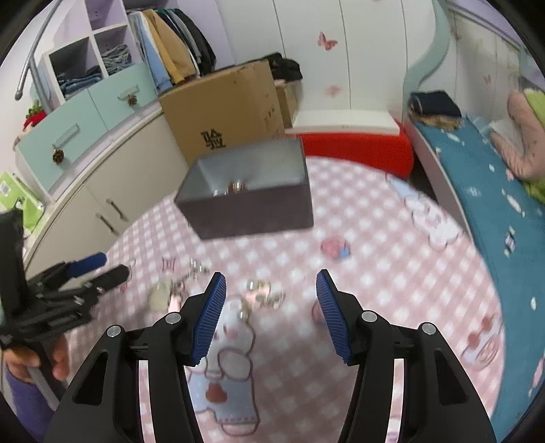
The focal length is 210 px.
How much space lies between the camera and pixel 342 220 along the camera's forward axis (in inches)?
9.04

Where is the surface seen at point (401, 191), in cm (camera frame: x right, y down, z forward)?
(17.6, -4.6, 23.6)

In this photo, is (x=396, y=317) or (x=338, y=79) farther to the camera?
(x=338, y=79)

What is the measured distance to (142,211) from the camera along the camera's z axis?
79.3 centimetres

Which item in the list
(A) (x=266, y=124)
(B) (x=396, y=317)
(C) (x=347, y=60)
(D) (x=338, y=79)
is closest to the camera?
(B) (x=396, y=317)

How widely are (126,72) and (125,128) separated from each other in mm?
291

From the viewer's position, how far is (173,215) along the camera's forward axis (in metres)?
0.309

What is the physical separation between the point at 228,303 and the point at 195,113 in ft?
2.755

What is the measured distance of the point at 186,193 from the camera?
233 mm

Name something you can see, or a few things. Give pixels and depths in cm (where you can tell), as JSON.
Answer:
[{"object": "cardboard box", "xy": [225, 112], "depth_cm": 73.8}, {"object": "dark open box", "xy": [249, 191], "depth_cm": 19.4}, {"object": "blue bed", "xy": [477, 191]}, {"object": "red seat", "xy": [358, 147], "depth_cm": 107.2}, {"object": "pink checked cloth", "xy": [392, 273], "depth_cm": 17.5}]

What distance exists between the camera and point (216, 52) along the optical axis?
39.90 inches

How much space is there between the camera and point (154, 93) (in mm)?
810

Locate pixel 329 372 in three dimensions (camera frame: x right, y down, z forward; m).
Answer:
(0.049, 0.117, 0.134)

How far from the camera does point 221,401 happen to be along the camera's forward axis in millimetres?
131

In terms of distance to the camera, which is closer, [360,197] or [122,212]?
[360,197]

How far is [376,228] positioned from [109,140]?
39.37 inches

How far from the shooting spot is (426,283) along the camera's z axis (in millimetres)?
156

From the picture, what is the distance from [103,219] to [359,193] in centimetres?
80.1
